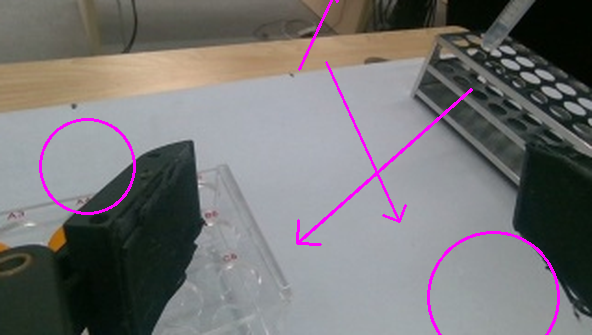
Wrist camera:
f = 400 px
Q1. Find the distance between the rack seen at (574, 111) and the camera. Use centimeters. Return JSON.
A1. {"result_cm": 31.9}

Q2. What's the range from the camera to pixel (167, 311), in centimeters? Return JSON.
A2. {"result_cm": 15.2}

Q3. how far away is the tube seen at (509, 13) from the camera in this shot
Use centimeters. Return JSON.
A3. {"result_cm": 32.2}

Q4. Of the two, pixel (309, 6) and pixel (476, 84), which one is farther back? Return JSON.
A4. {"result": "pixel (309, 6)"}

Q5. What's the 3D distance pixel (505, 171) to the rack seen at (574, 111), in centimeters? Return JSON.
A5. {"result_cm": 7.2}

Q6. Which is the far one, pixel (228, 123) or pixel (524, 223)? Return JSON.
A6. {"result": "pixel (228, 123)"}

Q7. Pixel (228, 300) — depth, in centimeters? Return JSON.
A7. {"result_cm": 15.8}

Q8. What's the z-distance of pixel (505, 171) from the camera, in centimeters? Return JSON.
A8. {"result_cm": 34.7}

